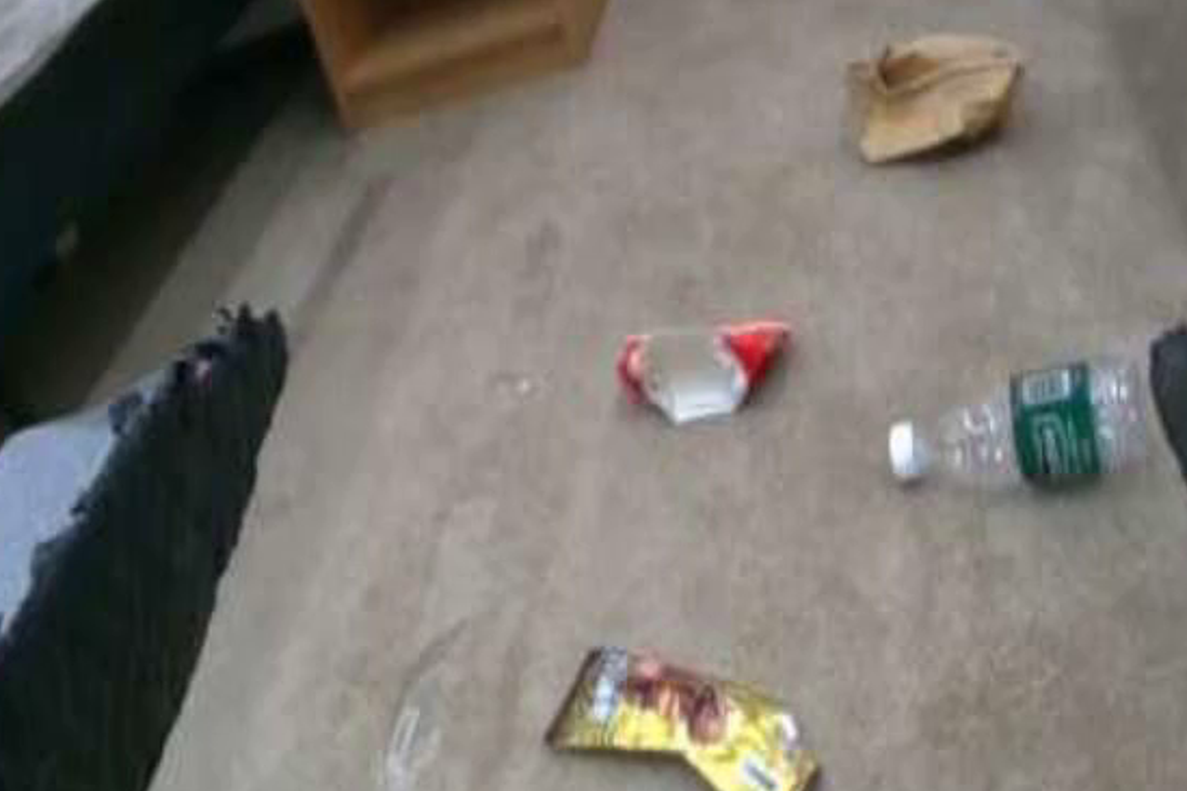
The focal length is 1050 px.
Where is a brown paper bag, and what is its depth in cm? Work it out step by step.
Position in the image: (930, 98)
Edge pixels: (850, 115), (1020, 72)
Size in pixels = √((1020 - 850)² + (115 - 72)²) = 175 px
Real size ≈ 17.8 cm
Distance = focal length × real size / size in pixels = 1050 × 17.8 / 175 = 106.8 cm
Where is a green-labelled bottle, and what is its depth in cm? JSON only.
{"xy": [1030, 422], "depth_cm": 73.8}
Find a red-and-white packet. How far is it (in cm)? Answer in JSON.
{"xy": [703, 368], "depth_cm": 94.5}
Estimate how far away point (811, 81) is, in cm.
130.9
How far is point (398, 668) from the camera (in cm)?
87.3
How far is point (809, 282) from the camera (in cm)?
103.8
